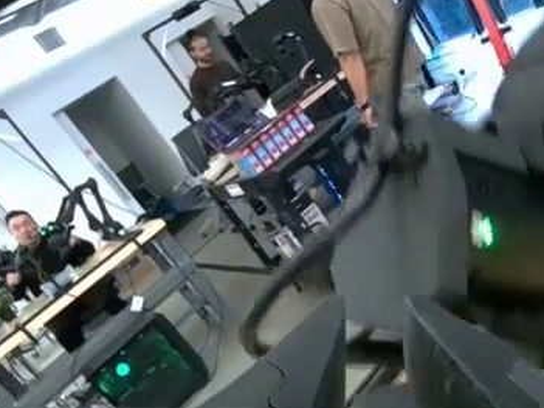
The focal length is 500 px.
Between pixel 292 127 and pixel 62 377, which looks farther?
pixel 62 377

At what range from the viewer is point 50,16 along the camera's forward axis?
4899 mm

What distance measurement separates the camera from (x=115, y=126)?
505.1 centimetres

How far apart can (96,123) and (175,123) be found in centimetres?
72.1

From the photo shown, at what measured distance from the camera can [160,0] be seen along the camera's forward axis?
508.2 centimetres

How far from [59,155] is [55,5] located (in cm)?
136.0

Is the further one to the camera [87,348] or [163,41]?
[163,41]

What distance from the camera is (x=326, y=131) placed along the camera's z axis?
7.423ft

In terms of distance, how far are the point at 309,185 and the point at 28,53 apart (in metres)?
3.33

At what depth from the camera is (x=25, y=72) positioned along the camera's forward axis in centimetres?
486.0

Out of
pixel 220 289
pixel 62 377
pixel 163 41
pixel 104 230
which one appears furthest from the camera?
pixel 163 41

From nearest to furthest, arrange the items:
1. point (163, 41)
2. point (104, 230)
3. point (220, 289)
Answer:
point (104, 230) → point (220, 289) → point (163, 41)

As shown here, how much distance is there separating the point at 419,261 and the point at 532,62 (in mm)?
127

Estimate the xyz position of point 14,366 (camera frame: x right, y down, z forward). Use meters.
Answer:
(-1.470, 0.942, 3.019)

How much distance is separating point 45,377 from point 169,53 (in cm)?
310.5

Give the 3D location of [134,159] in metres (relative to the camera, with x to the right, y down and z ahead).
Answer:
(-1.322, -0.430, 5.112)

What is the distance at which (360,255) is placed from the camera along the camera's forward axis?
176 millimetres

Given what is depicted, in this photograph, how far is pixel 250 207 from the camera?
3.01 m

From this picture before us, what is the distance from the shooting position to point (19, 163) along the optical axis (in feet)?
13.98

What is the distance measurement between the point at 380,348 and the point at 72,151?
16.971 ft

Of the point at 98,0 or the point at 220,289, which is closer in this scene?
the point at 220,289

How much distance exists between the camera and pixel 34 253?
290.0cm

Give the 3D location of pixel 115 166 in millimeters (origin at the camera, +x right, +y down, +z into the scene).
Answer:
(-1492, -352, 5088)
